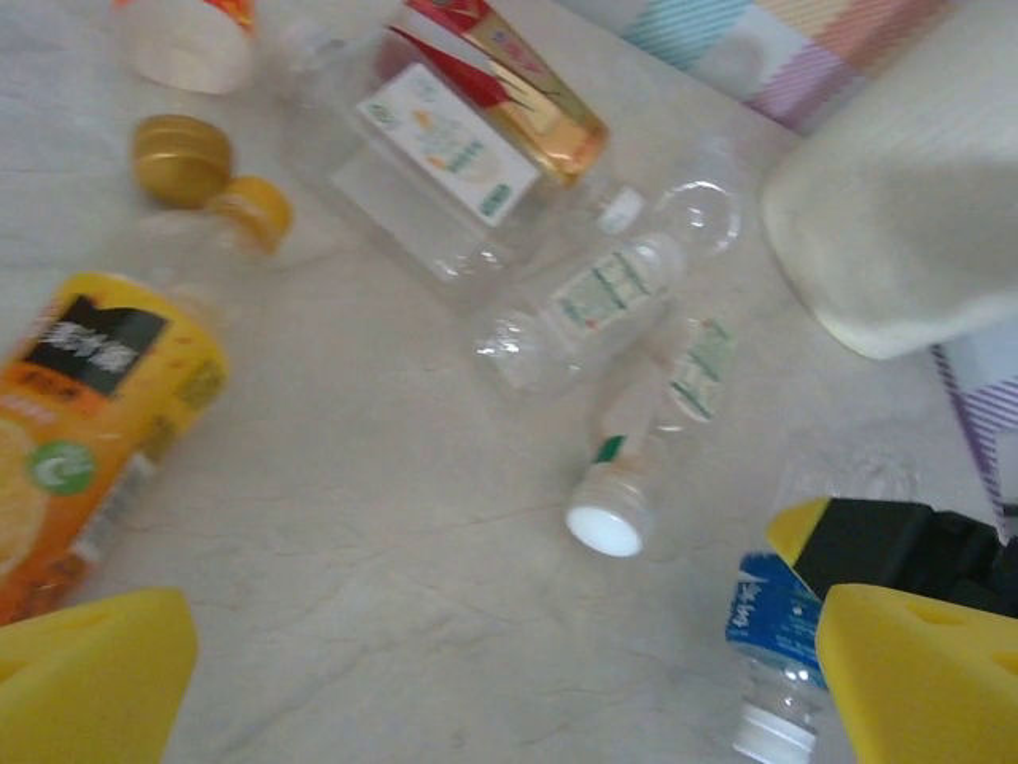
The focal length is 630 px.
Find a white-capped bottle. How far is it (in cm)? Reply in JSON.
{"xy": [644, 452], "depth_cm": 31.1}
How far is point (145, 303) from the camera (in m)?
0.20
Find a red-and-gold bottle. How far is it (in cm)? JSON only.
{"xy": [509, 80], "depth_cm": 34.8}
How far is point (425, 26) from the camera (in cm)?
33.5
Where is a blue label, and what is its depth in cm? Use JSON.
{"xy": [777, 629], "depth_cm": 28.0}
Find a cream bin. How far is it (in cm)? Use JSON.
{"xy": [909, 206], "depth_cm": 46.6}
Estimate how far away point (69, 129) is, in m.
0.27
